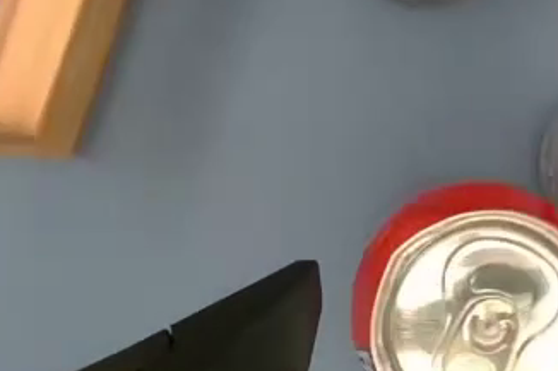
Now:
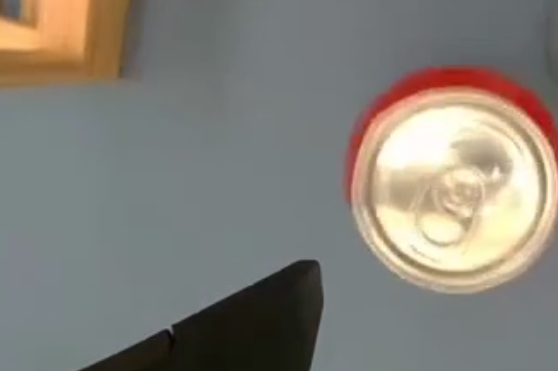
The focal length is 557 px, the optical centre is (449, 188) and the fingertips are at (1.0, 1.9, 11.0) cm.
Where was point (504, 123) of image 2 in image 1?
[541, 245]
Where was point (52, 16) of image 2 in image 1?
[8, 83]
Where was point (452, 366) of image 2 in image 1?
out of view
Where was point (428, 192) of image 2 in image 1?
[456, 325]
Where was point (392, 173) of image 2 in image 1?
[418, 300]
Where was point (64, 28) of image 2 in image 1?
[20, 98]
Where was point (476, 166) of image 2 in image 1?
[511, 293]
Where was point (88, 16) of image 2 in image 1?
[51, 88]
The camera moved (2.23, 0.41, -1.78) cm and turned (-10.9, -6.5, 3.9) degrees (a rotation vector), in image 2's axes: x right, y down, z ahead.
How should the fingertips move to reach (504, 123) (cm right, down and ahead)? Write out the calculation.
Same point in image 1: (541, 245)
Lens distortion: small
Corrected for the turn = (541, 245) rotated by (10.9, 6.5, -3.9) degrees = (608, 130)
Disparity in x = 608 - 504 = 104 px
Pixels from centre = 608 - 449 = 159 px
Depth = (focal length * move right - pixels from centre * move ahead) / disparity = (557 * 2.23 - 159 * (-1.78)) / 104 = (1242.11 - (-283.02)) / 104 = 1525.13 / 104 = 14.7 cm
Right of the camera = (x - centre x) * depth / focal length = (504 - 449) * 14.7 / 557 = 1.5 cm
Down from the camera = (y - centre y) * depth / focal length = (123 - 188) * 14.7 / 557 = -1.7 cm
Offset = (right, down, depth) - fingertips = (1.5, -1.7, 14.7) - (1.0, 1.9, 11.0) = (0.5, -3.6, 3.7) cm
Is that point where the fingertips would close? no
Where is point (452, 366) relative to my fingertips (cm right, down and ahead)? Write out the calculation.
Same point in image 1: out of view, so can't triangulate
Estimated depth ≈ 30.0 cm
Right of the camera = (x - centre x) * depth / focal length = (452 - 449) * 30.0 / 557 = 0.2 cm
Down from the camera = (y - centre y) * depth / focal length = (366 - 188) * 30.0 / 557 = 9.6 cm
Offset = (right, down, depth) - fingertips = (0.2, 9.6, 30.0) - (1.0, 1.9, 11.0) = (-0.8, 7.7, 19.0) cm
Is that point where the fingertips would close? no
